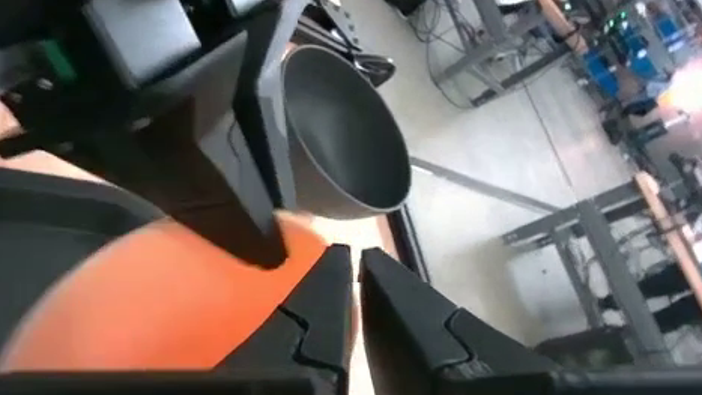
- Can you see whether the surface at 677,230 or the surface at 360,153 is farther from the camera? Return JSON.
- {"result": "surface at 677,230"}
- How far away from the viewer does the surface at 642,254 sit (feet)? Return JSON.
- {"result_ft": 8.9}
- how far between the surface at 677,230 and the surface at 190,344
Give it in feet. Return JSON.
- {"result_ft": 8.8}
